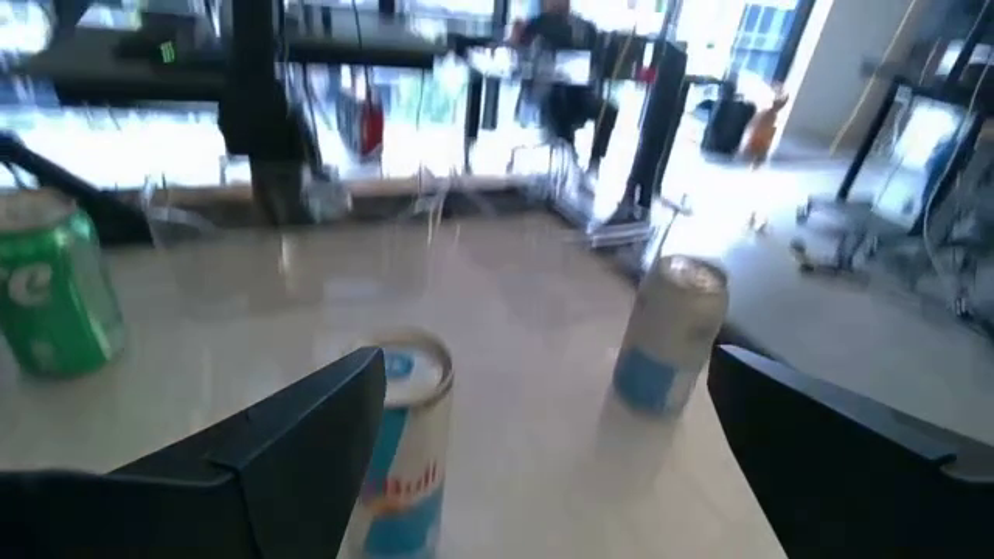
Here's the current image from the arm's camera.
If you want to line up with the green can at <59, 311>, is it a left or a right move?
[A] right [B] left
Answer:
B
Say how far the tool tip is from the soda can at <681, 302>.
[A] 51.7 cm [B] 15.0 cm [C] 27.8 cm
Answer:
C
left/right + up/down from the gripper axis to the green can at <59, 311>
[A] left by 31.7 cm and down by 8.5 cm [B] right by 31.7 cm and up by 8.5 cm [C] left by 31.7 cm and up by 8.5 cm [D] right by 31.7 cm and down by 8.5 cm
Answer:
A
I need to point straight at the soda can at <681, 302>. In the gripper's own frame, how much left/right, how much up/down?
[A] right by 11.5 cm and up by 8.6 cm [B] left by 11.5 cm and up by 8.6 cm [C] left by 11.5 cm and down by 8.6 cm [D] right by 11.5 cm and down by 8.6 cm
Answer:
D
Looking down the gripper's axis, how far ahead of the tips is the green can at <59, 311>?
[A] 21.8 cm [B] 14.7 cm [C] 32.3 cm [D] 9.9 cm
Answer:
A
